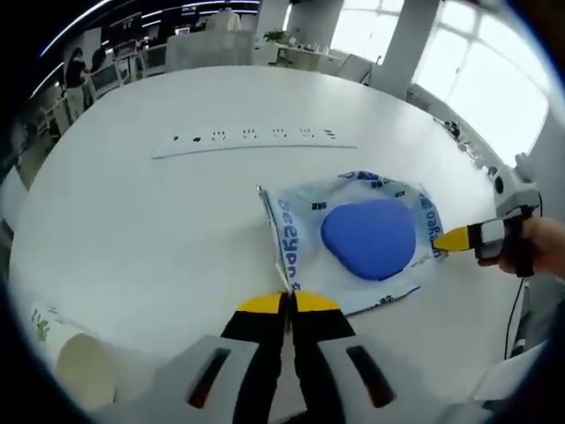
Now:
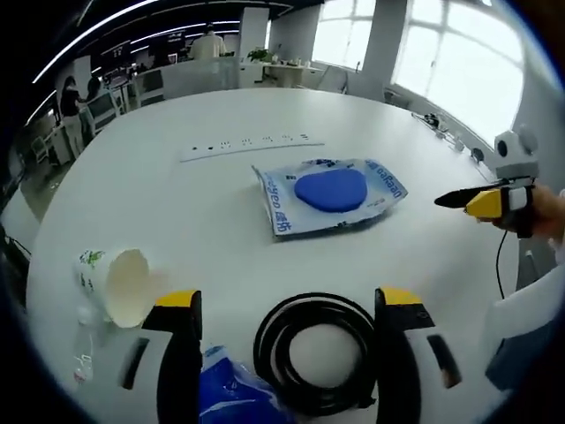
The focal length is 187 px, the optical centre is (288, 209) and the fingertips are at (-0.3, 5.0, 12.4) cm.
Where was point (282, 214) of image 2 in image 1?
[298, 286]
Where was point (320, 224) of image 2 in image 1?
[357, 302]
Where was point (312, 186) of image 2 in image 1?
[348, 230]
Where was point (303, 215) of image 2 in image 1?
[331, 287]
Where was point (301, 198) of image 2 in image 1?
[330, 248]
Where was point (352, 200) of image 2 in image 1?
[401, 259]
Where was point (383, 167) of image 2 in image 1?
[435, 210]
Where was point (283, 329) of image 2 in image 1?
out of view
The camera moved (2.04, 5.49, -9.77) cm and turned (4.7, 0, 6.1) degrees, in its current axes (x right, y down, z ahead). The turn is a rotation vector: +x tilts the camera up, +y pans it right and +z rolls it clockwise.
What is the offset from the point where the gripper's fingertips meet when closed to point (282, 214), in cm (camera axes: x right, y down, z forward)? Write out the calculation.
Match in image 1: (298, 286)
Lens distortion: small
Without the rotation = (298, 286) rotated by (-4.7, 0, -6.1) degrees = (308, 303)
Shift in y = 303 - 214 = 89 px
Pixels from centre = 303 - 209 = 94 px
Depth = (focal length * move down - pixels from centre * move ahead) / shift = (187 * 5.49 - 94 * (-9.77)) / 89 = (1026.63 - (-918.38)) / 89 = 1945.01 / 89 = 21.9 cm
Right of the camera = (x - centre x) * depth / focal length = (282 - 288) * 21.9 / 187 = -0.7 cm
Down from the camera = (y - centre y) * depth / focal length = (214 - 209) * 21.9 / 187 = 0.6 cm
From the fingertips = (right, down, depth) - fingertips = (-0.7, 0.6, 21.9) - (-0.3, 5.0, 12.4) = (-0.4, -4.4, 9.5) cm
Between the fingers? no
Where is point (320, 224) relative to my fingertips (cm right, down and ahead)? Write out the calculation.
Match in image 1: (357, 302)
Lens distortion: too large to triangulate
Depth by eye: about 20.9 cm
Right of the camera = (x - centre x) * depth / focal length = (320 - 288) * 20.9 / 187 = 3.6 cm
Down from the camera = (y - centre y) * depth / focal length = (224 - 209) * 20.9 / 187 = 1.7 cm
From the fingertips = (right, down, depth) - fingertips = (3.6, 1.7, 20.9) - (-0.3, 5.0, 12.4) = (3.9, -3.3, 8.5) cm
Between the fingers? no
